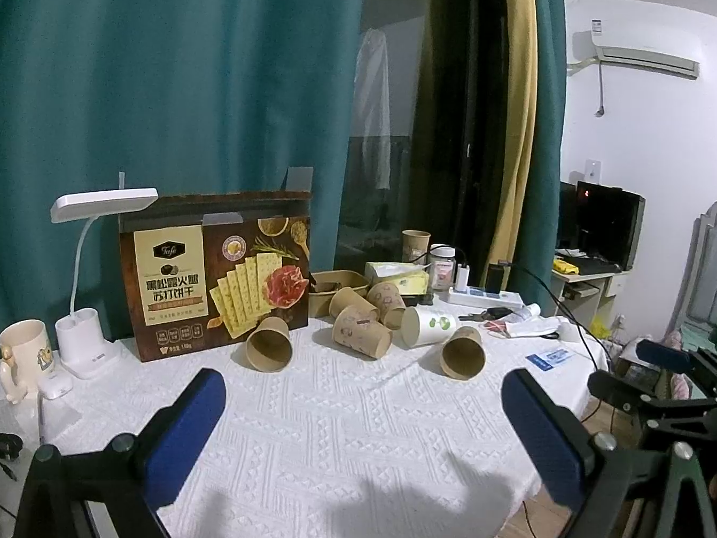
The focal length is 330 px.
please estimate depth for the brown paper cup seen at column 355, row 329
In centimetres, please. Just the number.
53.2

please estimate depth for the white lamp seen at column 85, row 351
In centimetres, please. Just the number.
38.3

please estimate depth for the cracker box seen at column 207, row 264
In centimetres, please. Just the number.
47.6

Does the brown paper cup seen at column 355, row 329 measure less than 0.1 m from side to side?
Yes

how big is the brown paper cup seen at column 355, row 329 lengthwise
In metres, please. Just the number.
0.098

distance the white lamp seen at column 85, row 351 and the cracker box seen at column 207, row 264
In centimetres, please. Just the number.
26.5

